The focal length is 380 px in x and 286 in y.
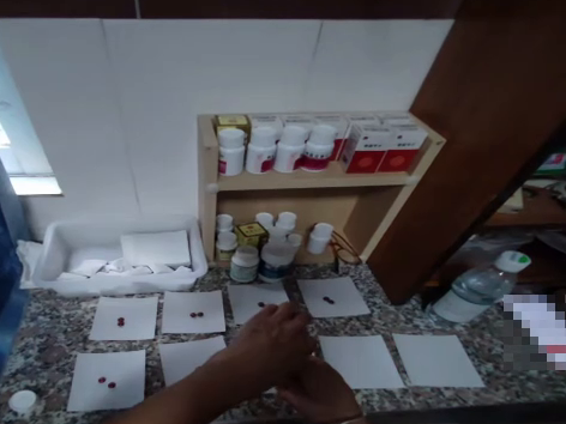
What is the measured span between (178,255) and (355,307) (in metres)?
0.32

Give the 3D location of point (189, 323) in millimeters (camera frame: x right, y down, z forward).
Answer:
(-138, 221, 532)

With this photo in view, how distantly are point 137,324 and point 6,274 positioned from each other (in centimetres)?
35.3

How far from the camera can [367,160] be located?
56.4 cm

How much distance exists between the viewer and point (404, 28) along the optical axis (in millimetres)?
553

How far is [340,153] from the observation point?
58.1 centimetres

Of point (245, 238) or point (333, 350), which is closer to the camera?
point (333, 350)

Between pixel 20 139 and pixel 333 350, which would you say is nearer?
pixel 333 350

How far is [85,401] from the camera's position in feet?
1.30

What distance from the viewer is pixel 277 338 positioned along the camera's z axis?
323 millimetres

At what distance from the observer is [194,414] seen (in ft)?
0.84

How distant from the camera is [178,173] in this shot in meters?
0.63

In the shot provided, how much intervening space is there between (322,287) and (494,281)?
23.5cm

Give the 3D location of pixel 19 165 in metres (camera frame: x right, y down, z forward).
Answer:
(-0.455, -0.115, 0.620)

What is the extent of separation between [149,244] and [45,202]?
19.8cm

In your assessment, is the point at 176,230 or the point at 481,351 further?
the point at 176,230

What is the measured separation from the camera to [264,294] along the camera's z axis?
0.62 meters

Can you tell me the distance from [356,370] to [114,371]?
333 millimetres

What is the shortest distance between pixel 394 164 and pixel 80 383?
575mm

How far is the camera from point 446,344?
579 millimetres

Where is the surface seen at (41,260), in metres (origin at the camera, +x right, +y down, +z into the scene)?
(-0.377, 0.095, 0.533)
